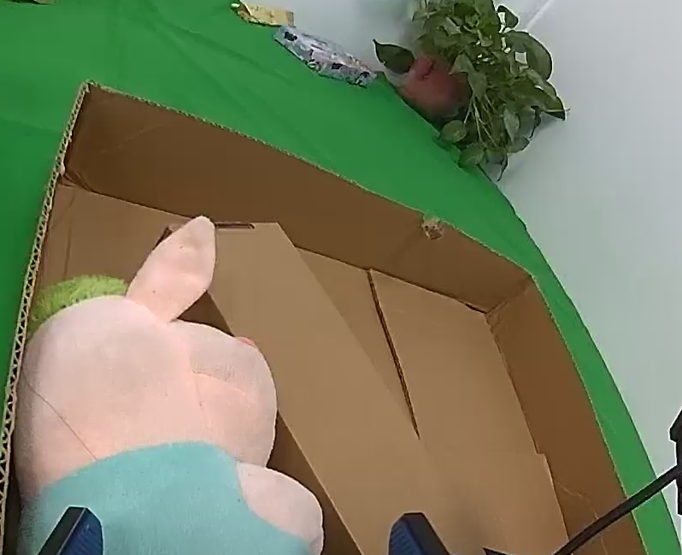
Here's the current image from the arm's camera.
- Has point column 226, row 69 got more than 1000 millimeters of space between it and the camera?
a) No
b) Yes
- a)
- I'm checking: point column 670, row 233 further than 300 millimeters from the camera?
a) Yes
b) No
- a)
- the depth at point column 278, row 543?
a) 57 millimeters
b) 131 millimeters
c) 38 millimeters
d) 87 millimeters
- b)
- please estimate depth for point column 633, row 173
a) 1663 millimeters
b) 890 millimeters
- b)
